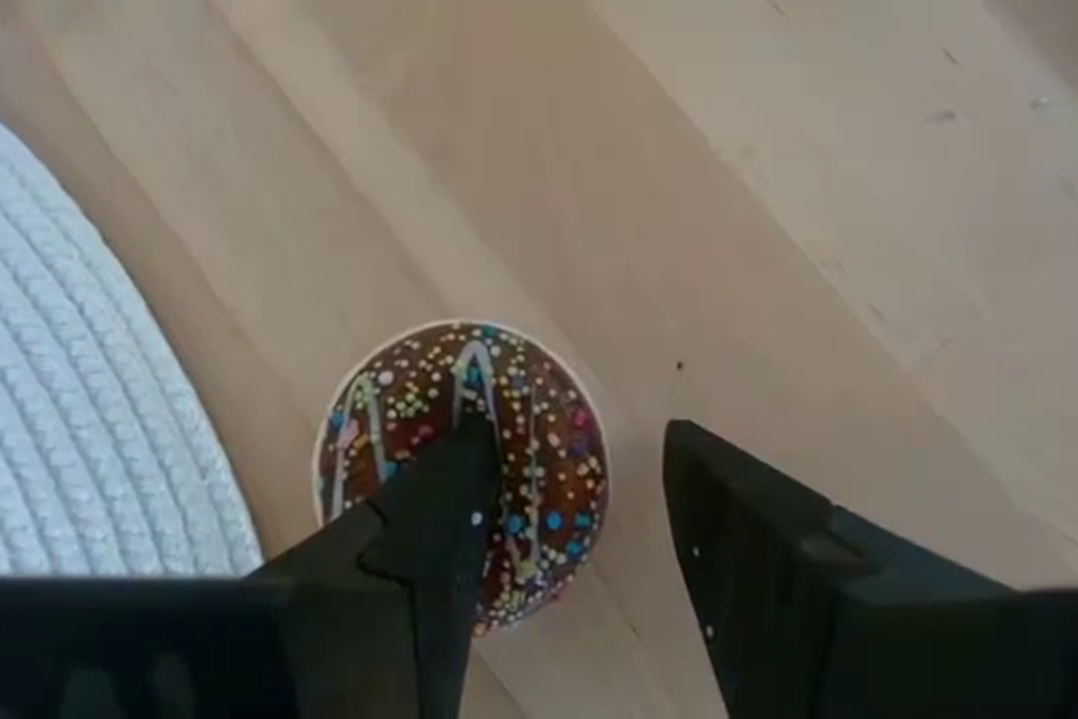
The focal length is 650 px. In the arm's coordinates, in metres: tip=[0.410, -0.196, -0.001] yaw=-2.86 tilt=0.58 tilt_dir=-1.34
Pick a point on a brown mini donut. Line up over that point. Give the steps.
Brown mini donut: pixel (458, 370)
Where the gripper would land: (578, 464)
Error right in the picture ≈ -0.021 m
Error up in the picture ≈ 0.015 m
Picture right, in the arm's axes = (cos(yaw), sin(yaw)) = (cos(-2.86), sin(-2.86)) = (-0.961, -0.278)
Picture up, in the arm's axes = (-sin(yaw), cos(yaw)) = (0.278, -0.961)
Move = error right · picture right + error up · picture up = -0.021 · (-0.961, -0.278) + 0.015 · (0.278, -0.961) = (0.024, -0.009) m
Goal = tip + move = (0.410, -0.196) + (0.024, -0.009) = (0.434, -0.205) m
Distance to move = √(0.024² + (-0.009)²) = 0.026 m
Lined up before the move (within 0.02 m)? 0.026 ≥ 0.02, so no
